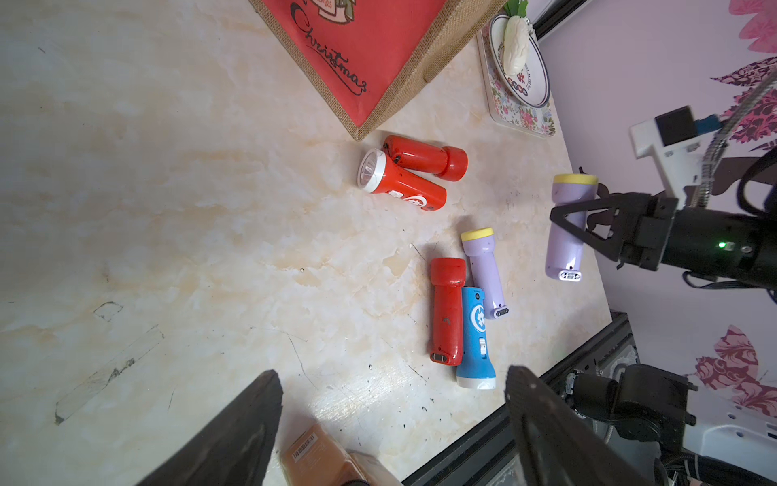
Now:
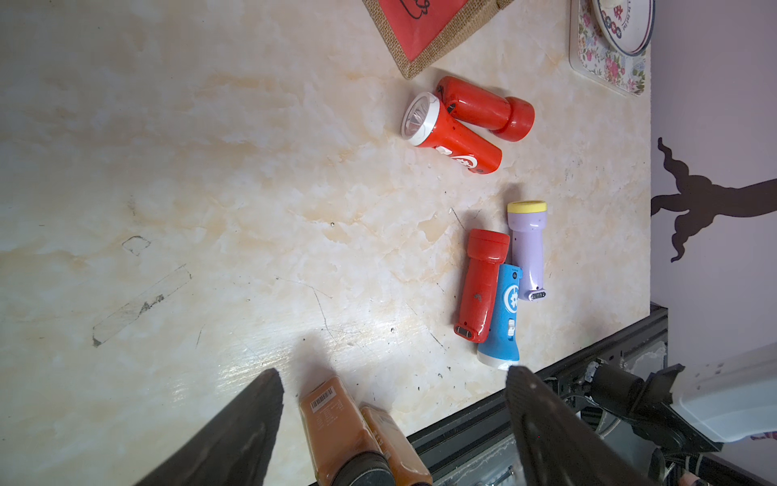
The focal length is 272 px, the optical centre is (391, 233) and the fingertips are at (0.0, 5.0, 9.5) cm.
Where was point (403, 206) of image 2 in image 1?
[367, 246]
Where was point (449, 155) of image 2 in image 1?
[401, 197]
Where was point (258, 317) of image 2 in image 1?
[233, 370]
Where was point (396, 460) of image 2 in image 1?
out of view
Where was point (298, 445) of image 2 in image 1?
out of view
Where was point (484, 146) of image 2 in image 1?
[430, 187]
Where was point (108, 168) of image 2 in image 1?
[84, 241]
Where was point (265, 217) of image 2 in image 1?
[237, 270]
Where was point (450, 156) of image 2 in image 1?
[402, 199]
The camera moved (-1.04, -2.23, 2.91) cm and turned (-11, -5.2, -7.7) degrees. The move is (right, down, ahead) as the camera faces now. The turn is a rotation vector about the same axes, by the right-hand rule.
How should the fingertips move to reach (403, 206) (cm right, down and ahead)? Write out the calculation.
Match in image 1: (367, 246)
Lens distortion: small, but non-square pixels can throw off triangulation
Depth: about 29.6 cm
Right of the camera: about 1.3 cm
Down from the camera: about -2.7 cm
Offset = (right, down, depth) - fingertips = (1.3, -2.7, 29.6) - (0.0, 5.0, 9.5) = (1.3, -7.7, 20.1) cm
Between the fingers? no
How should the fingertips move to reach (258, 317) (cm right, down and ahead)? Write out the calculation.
Match in image 1: (233, 370)
Lens distortion: small, but non-square pixels can throw off triangulation
Depth: about 23.3 cm
Right of the camera: about -11.5 cm
Down from the camera: about 6.8 cm
Offset = (right, down, depth) - fingertips = (-11.5, 6.8, 23.3) - (0.0, 5.0, 9.5) = (-11.5, 1.8, 13.8) cm
Between the fingers? no
